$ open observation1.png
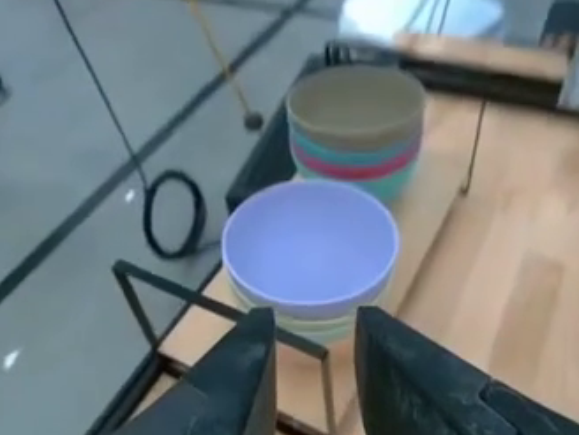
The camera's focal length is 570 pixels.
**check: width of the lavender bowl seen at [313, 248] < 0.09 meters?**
no

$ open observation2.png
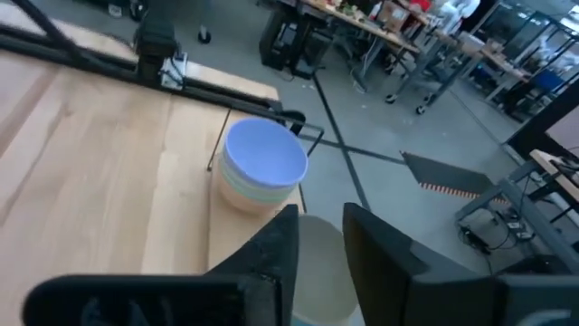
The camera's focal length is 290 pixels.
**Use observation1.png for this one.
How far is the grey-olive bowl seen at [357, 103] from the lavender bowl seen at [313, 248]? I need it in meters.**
0.231 meters

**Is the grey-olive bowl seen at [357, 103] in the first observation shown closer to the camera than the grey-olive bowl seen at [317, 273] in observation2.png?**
no

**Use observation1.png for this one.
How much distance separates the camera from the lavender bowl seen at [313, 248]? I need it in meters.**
0.500 meters

